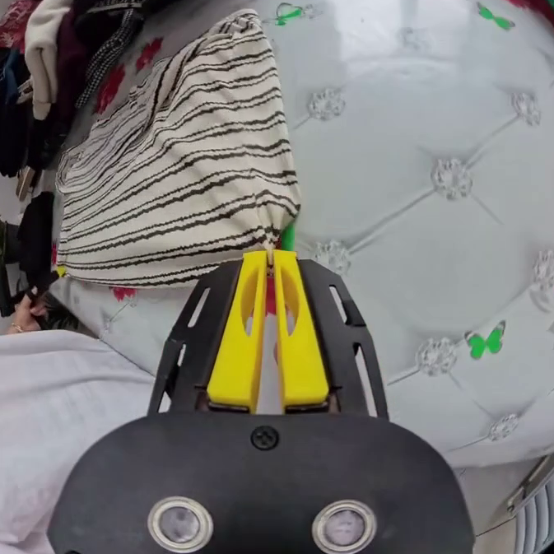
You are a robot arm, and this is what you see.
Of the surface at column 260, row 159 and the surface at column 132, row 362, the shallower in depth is the surface at column 260, row 159.
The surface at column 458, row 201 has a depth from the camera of 4.9 inches.
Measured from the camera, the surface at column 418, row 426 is 5.9 inches away.
